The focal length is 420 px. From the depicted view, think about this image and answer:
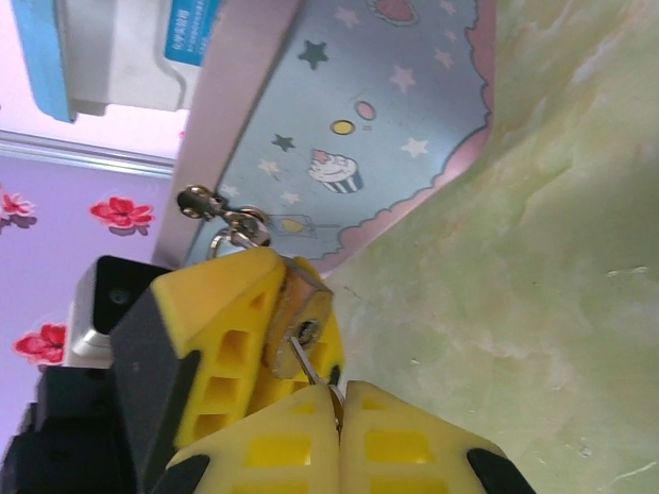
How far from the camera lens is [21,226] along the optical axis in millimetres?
748

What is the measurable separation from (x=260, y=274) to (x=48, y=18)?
0.166 meters

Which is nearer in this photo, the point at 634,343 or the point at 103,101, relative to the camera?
the point at 634,343

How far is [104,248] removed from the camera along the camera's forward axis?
0.796 m

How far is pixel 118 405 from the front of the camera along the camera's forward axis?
130 millimetres

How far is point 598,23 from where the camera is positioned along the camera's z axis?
129 mm

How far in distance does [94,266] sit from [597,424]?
0.200 meters

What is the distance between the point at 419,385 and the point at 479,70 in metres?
0.138

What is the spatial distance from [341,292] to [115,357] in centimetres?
15.2

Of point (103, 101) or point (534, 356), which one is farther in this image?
point (103, 101)

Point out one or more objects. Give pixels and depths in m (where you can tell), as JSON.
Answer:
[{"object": "thin dark key", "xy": [309, 364]}, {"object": "brass padlock", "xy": [298, 308], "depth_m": 0.117}]

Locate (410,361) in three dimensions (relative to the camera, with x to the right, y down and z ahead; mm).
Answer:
(39, 55, 198)

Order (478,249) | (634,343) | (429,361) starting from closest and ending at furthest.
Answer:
(634,343), (478,249), (429,361)

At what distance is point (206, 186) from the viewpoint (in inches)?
5.73

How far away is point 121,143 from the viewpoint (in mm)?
842

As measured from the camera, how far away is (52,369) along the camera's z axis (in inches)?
5.60

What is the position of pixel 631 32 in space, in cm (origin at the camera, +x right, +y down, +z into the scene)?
(8.9, -6.3, 12.0)

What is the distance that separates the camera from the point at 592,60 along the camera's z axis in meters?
0.130
